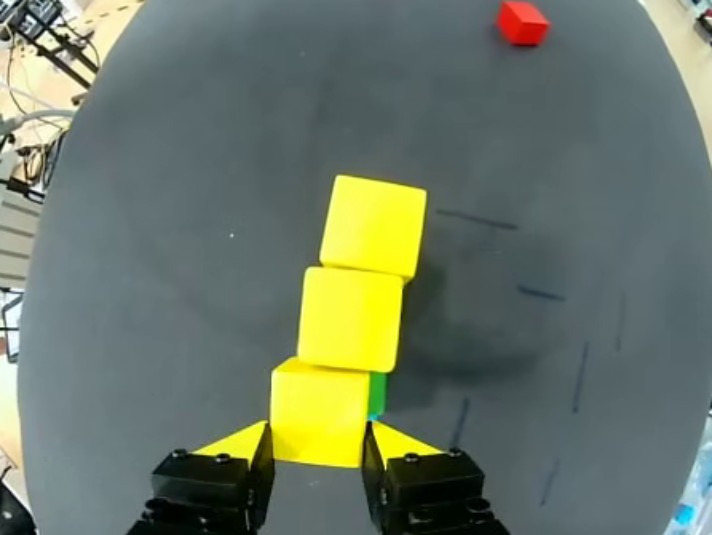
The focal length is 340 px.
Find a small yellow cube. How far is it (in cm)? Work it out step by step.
Location: (316, 403)
Endpoints: (270, 408), (364, 417)
Size in pixels = sqrt((364 - 270)**2 + (417 - 408)**2) = 94 px
Actual size ~ 2.8 cm
Depth = focal length * actual size / size in pixels = 340 * 2.8 / 94 = 10.1 cm
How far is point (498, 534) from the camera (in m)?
0.052
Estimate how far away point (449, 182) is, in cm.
18.9
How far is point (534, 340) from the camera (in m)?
0.178
